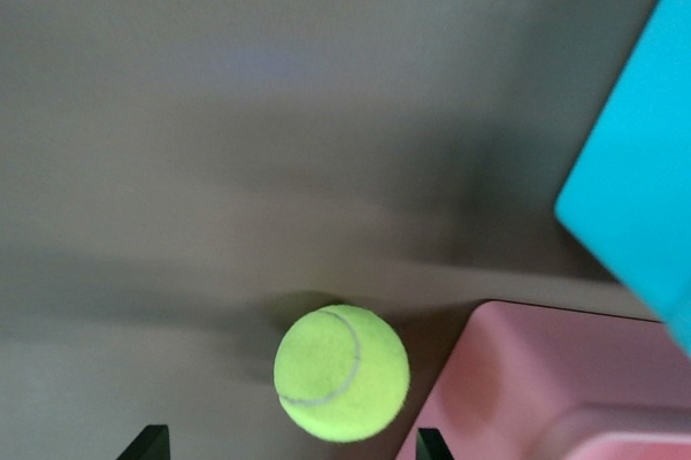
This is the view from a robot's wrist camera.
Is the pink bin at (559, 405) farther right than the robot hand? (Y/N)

Y

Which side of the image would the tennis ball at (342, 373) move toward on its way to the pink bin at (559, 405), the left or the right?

Right

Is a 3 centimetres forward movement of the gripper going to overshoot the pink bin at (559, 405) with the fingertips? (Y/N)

Y

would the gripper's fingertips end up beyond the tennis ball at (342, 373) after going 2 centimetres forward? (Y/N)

N

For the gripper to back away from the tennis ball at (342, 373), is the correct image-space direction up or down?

Down

